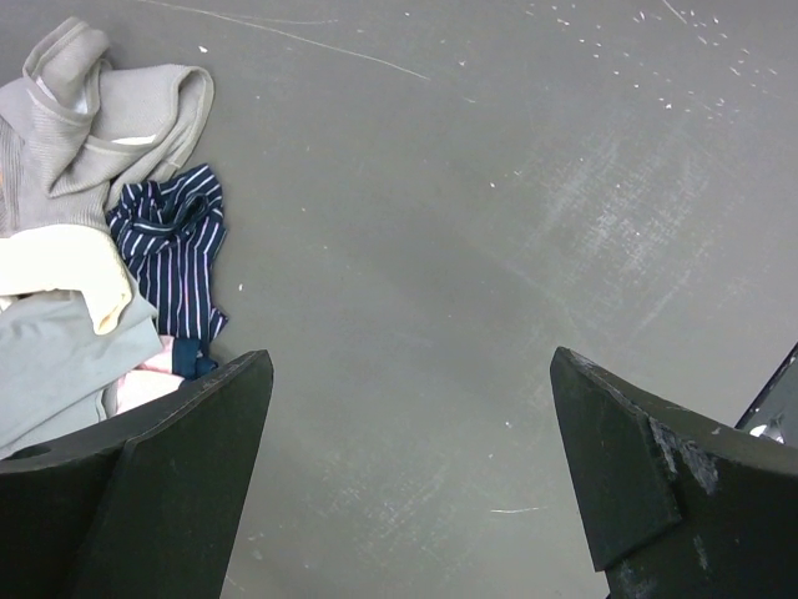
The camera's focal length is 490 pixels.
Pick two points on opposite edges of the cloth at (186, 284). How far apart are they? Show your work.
Physical size ≈ 11.0 cm
Edges: (158, 183), (204, 348)
Apparent size = √((204 - 158)² + (348 - 183)²) = 171 px
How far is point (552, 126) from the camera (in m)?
0.290
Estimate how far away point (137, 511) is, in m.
0.079
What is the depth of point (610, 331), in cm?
28.2
